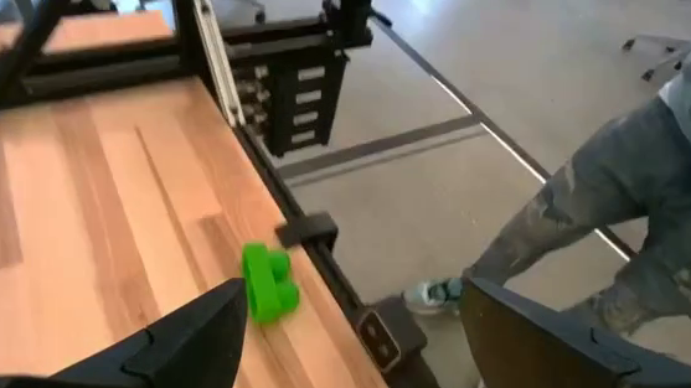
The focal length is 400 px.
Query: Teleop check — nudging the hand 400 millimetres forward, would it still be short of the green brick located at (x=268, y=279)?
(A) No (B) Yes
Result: A
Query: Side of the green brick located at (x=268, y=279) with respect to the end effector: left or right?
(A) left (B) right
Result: A
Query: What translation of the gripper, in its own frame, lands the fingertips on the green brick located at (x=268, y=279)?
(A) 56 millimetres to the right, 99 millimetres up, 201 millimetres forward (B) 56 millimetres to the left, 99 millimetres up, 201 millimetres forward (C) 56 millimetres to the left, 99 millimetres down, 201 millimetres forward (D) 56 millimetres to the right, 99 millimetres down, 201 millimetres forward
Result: C
